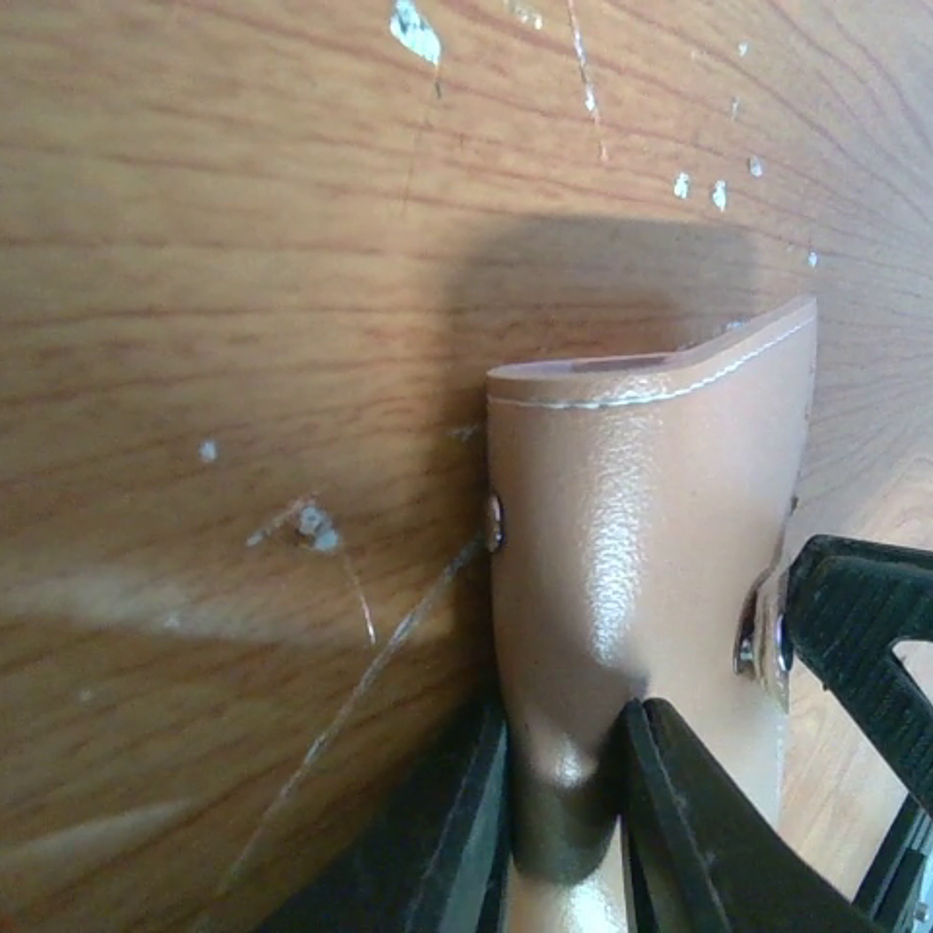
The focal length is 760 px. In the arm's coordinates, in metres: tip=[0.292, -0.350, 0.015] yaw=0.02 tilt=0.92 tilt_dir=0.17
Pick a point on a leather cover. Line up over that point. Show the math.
Leather cover: at (644, 471)
Going straight down, the gripper lands at: (560, 747)
Error right in the picture ≈ 0.002 m
Error up in the picture ≈ 0.038 m
Picture right, in the arm's axes = (cos(yaw), sin(yaw)) = (cos(0.02), sin(0.02)) = (1.000, 0.020)
Picture up, in the arm's axes = (-sin(yaw), cos(yaw)) = (-0.020, 1.000)
Move = error right * picture right + error up * picture up = 0.002 * (1.000, 0.020) + 0.038 * (-0.020, 1.000) = (0.001, 0.038) m
Target = tip + move = (0.292, -0.350) + (0.001, 0.038) = (0.293, -0.312) m
Length of the move = sqrt(0.001^2 + 0.038^2) = 0.038 m
Lined up before the move (within 0.02 m)? 0.038 >= 0.02, so no
